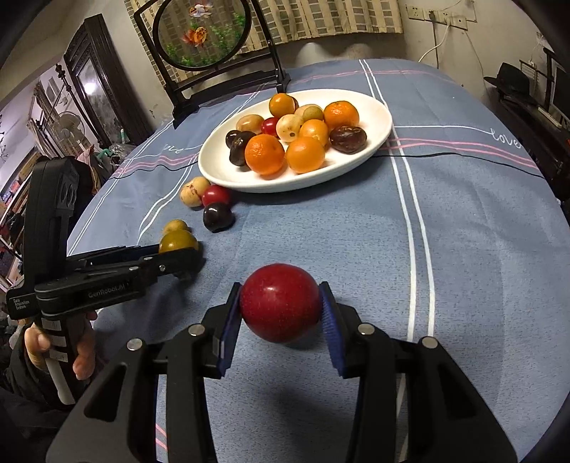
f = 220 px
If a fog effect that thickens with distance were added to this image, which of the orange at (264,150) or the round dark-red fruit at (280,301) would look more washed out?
The orange
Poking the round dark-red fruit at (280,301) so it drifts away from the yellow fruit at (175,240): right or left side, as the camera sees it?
Left
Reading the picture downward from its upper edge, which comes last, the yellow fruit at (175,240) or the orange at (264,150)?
The yellow fruit
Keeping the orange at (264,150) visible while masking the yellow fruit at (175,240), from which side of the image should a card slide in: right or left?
Left
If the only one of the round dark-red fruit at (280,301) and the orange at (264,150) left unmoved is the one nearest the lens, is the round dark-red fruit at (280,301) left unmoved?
Yes
